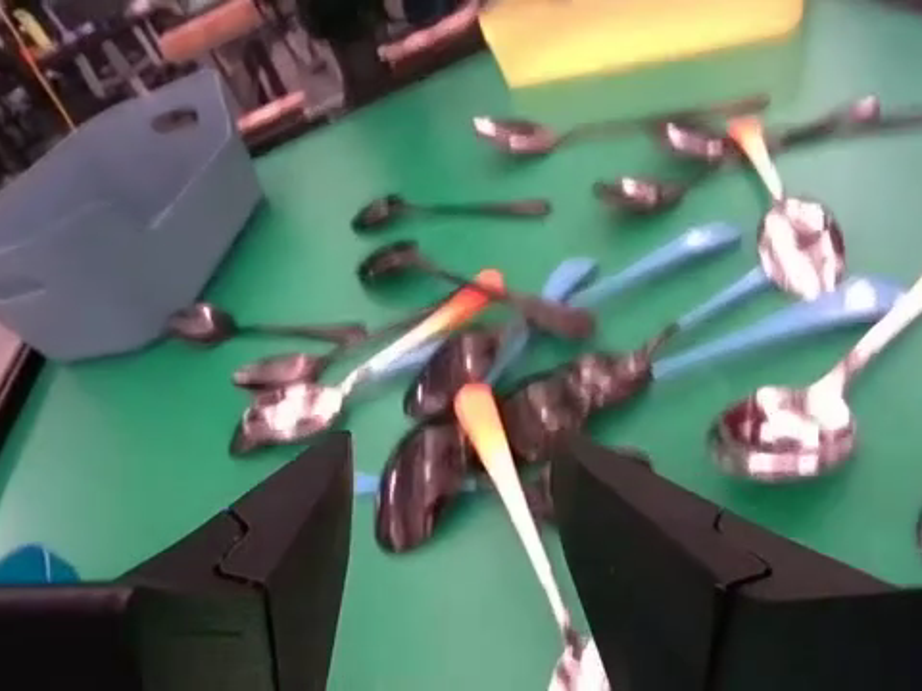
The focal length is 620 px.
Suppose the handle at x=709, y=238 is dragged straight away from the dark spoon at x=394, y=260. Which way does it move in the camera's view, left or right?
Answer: Right
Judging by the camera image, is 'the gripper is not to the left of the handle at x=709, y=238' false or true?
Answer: False
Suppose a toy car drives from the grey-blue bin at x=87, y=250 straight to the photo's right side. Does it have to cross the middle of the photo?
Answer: Yes
